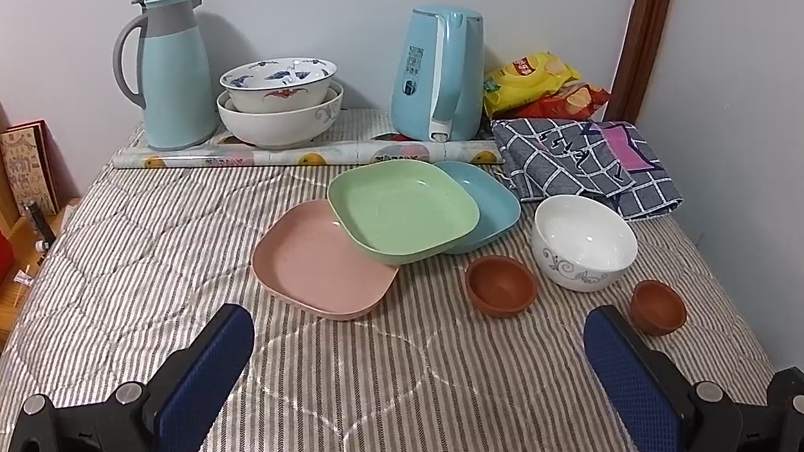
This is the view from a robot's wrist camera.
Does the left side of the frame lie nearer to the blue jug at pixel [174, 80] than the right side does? yes
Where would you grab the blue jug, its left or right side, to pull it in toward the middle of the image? right
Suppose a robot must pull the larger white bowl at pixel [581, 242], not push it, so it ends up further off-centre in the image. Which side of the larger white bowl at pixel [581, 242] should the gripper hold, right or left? right
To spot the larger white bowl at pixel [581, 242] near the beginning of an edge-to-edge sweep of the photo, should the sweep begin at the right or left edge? right
